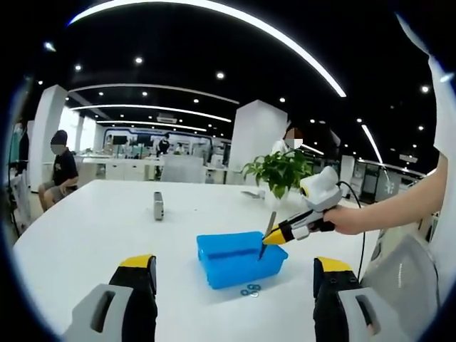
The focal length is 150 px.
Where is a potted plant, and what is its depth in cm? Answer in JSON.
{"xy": [281, 172], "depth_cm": 68.3}
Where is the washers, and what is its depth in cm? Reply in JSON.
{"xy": [249, 289], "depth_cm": 23.4}
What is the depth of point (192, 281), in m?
0.233
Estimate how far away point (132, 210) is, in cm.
46.6
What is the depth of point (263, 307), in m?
0.190
